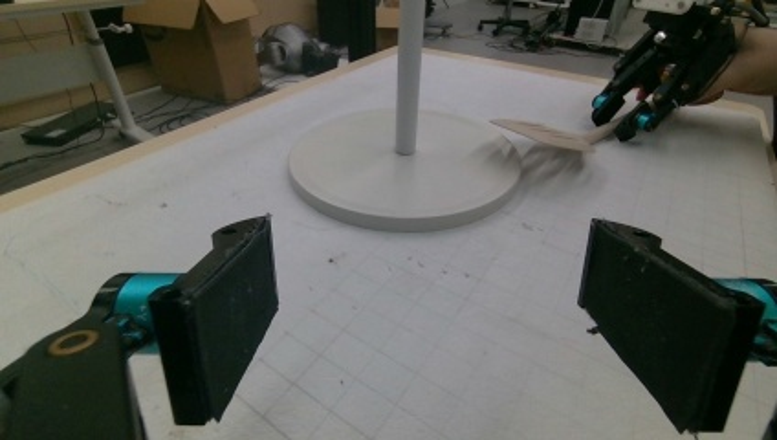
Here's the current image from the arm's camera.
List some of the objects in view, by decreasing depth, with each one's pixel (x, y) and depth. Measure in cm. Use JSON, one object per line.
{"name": "office chair", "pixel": [504, 21], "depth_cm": 339.6}
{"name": "cardboard box", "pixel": [196, 48], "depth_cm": 198.4}
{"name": "white desk", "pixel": [32, 74], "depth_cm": 147.4}
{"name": "white round stand", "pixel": [349, 169], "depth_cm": 33.9}
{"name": "white desk", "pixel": [475, 330], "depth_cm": 22.2}

